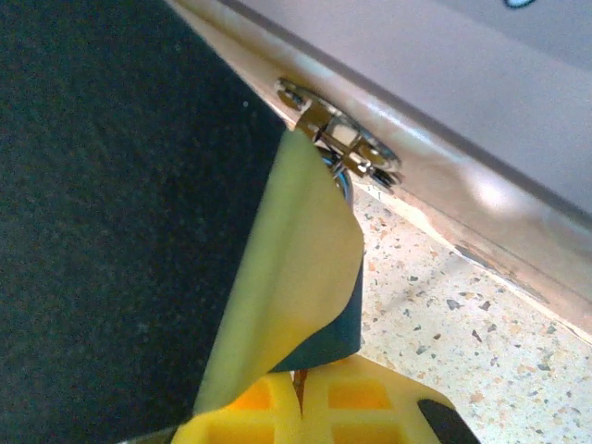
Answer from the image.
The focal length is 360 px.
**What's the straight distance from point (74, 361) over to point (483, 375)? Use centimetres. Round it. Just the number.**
12

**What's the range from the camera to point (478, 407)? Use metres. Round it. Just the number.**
0.11

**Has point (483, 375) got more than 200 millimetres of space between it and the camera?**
no

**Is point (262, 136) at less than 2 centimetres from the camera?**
no

